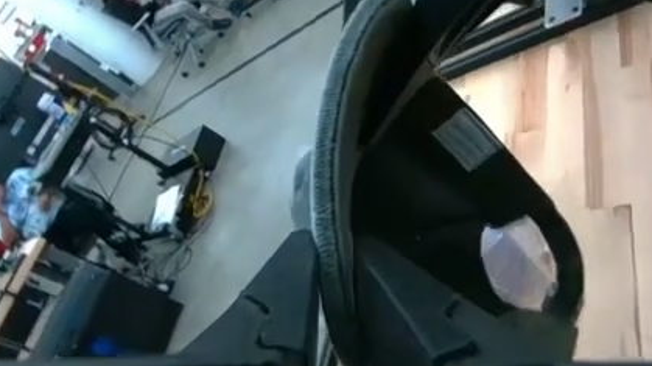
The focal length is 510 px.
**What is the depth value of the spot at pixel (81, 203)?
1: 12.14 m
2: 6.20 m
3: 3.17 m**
3

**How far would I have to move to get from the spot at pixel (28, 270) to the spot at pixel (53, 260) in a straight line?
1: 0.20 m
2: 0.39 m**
1

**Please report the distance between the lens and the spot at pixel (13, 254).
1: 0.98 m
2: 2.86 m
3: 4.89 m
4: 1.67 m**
2

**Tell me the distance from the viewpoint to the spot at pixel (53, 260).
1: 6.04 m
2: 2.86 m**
2

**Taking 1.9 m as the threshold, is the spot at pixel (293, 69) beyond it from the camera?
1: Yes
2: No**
1

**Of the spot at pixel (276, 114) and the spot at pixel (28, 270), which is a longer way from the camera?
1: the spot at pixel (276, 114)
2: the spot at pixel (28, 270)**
1

